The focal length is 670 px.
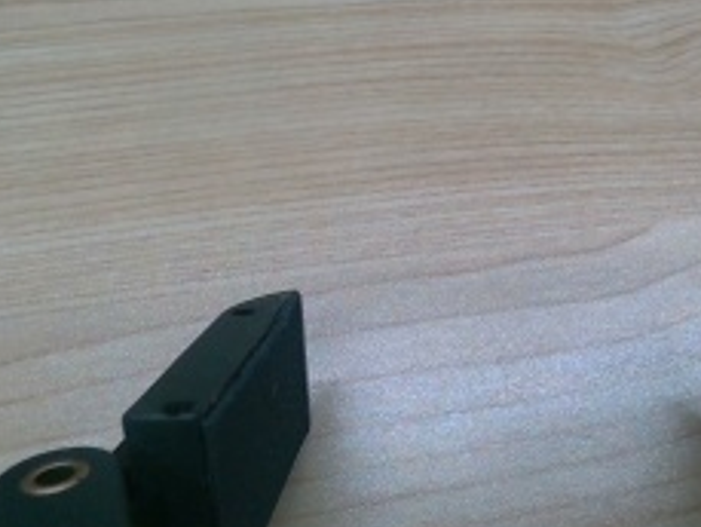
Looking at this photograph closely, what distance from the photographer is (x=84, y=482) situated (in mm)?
64

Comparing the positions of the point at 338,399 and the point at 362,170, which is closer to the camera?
the point at 338,399

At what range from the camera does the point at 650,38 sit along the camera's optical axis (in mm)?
148

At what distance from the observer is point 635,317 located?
0.112 m

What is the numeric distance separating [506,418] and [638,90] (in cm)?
8.1

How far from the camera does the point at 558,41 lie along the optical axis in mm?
150

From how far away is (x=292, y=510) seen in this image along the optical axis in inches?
4.04

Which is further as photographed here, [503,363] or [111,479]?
[503,363]

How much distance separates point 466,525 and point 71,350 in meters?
0.074

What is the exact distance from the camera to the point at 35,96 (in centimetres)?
15.6

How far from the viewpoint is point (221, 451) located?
0.224 feet

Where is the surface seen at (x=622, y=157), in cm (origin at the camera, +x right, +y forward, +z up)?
(5.6, 13.1, 2.2)

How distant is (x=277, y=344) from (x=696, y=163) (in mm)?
96

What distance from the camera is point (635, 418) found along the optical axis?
102 mm

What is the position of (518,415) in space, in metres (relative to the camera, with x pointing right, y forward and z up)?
(0.028, 0.106, -0.025)

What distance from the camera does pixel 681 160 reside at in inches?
5.07

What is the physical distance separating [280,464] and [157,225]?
6.6cm

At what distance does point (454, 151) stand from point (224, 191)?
4.6 cm

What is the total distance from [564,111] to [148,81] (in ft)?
0.298

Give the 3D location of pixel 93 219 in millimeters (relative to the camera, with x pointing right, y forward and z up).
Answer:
(-48, 137, 8)

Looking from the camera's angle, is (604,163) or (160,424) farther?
(604,163)

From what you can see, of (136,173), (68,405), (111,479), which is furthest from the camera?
(136,173)

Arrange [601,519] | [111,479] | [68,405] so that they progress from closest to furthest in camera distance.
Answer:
[111,479], [601,519], [68,405]
